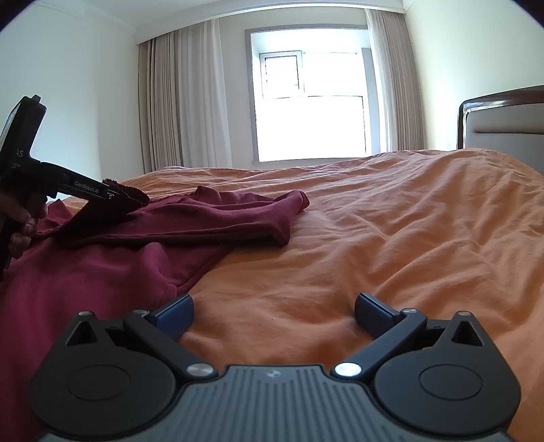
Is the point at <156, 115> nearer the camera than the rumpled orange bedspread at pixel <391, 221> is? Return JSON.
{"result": false}

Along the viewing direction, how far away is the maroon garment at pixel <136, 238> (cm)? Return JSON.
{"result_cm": 25.0}

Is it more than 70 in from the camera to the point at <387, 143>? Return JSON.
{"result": true}

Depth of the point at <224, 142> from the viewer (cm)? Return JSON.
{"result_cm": 254.2}

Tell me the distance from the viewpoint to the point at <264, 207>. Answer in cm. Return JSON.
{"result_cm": 27.5}

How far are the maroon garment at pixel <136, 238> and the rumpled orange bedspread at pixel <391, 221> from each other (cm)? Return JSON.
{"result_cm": 28.3}

